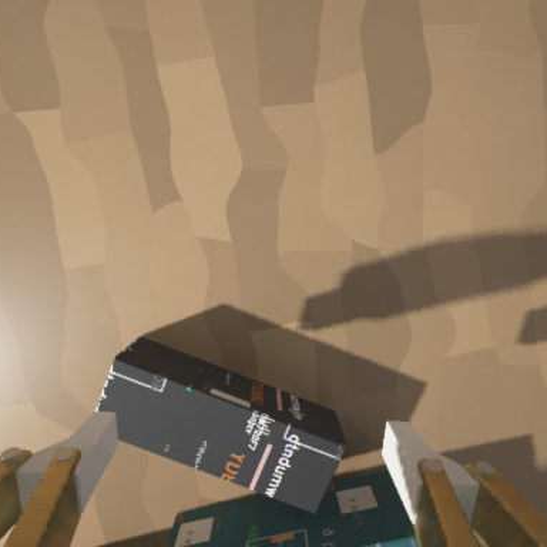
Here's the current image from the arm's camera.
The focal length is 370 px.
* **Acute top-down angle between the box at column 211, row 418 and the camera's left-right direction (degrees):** 22 deg
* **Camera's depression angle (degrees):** 83 deg
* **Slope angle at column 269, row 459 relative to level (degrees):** 0 deg
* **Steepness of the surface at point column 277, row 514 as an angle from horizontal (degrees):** 90 deg
